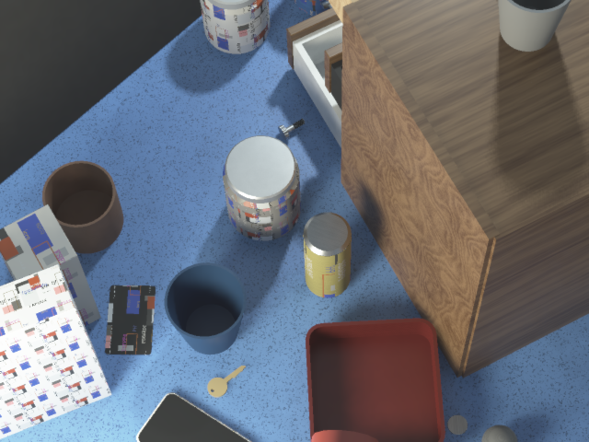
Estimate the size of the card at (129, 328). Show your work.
Actual span ≈ 8.3 cm
Edge pixels: (128, 353), (132, 285)
Span in the image = sqrt((132 - 128)^2 + (353 - 285)^2) = 68 px
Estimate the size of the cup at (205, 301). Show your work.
Actual span ≈ 10.0 cm
Edge pixels: (180, 271), (236, 338)
Span in the image = sqrt((236 - 180)^2 + (338 - 271)^2) = 87 px
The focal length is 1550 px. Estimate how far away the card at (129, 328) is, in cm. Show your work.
Depth = focal length * actual span / span in the image = 1550 * 8.3 / 68 = 189.2 cm
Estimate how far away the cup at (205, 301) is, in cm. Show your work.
Depth = focal length * actual span / span in the image = 1550 * 10.0 / 87 = 178.2 cm
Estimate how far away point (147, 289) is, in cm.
182.6
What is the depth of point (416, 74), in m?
1.49
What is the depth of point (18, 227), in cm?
165.8
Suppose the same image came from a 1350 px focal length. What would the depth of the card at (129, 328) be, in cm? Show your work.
Depth = focal length * actual span / span in the image = 1350 * 8.3 / 68 = 164.8 cm
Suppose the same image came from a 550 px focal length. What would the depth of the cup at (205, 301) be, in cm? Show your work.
Depth = focal length * actual span / span in the image = 550 * 10.0 / 87 = 63.2 cm
